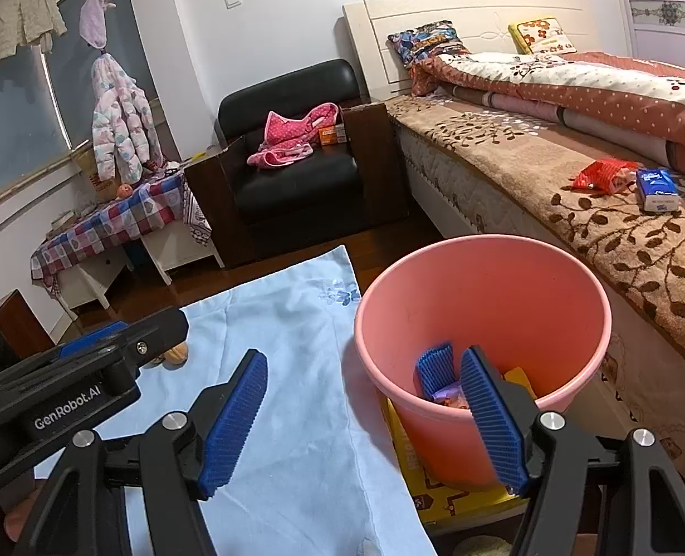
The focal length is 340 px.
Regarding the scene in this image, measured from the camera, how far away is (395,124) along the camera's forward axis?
4.350 feet

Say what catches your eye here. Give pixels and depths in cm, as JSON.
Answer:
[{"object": "pink bucket", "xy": [473, 258], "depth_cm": 35.6}, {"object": "yellow board", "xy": [434, 496], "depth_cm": 34.6}]

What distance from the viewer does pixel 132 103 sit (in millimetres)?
1463

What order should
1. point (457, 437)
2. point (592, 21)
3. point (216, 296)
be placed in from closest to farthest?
point (457, 437) < point (216, 296) < point (592, 21)

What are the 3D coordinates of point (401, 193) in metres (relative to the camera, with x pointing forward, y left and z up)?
(1.443, -0.255, 0.364)

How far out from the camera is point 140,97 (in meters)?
1.485

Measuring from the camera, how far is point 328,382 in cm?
28.7

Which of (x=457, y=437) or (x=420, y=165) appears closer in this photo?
(x=457, y=437)

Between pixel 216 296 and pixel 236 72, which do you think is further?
pixel 236 72

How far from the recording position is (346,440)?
0.234m

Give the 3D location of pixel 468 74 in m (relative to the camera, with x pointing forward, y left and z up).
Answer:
(1.029, -0.450, 0.740)

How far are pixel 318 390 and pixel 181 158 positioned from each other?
206.5cm

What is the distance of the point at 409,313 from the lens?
36.5 centimetres

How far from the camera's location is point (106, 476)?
0.064 metres

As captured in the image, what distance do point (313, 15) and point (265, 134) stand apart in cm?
83.3

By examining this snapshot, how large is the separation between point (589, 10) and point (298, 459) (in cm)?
288.1

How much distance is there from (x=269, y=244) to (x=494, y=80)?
1154mm

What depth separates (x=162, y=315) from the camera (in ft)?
0.487
